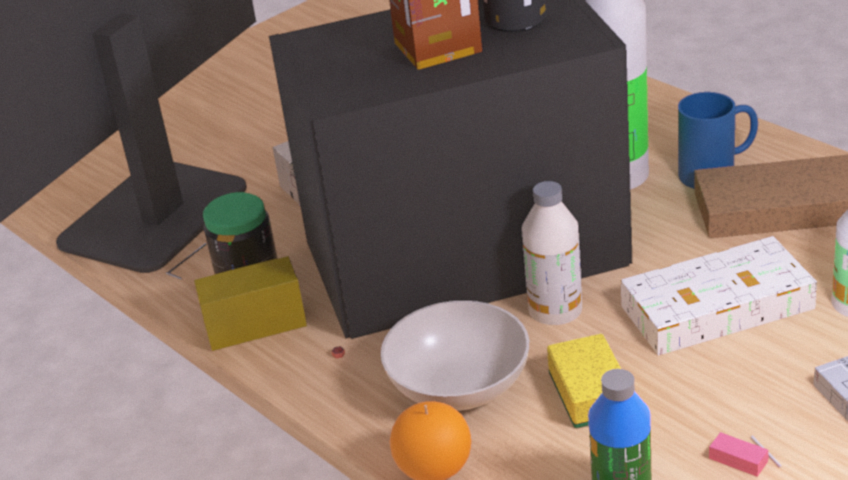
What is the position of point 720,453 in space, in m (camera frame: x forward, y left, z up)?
(1.403, -0.287, -0.207)

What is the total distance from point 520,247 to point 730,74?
6.919 ft

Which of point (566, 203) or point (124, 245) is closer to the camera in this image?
point (566, 203)

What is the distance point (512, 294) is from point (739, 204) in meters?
0.292

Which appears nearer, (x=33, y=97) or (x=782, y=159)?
(x=33, y=97)

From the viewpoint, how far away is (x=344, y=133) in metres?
1.484

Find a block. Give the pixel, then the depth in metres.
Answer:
[738, 454], 1.394 metres

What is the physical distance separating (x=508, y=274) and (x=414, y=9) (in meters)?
0.333

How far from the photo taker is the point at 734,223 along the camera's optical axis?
5.583 feet

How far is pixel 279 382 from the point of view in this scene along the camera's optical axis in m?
1.581

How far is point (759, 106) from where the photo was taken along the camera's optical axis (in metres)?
3.450

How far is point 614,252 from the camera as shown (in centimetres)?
166.9

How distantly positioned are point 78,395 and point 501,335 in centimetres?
149.3

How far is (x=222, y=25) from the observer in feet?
6.304

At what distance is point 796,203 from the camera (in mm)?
1692

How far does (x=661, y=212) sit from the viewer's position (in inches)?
69.63

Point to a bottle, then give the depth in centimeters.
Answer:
(552,258), 155.9 centimeters

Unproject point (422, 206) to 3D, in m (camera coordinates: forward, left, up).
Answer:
(1.560, 0.002, 0.036)
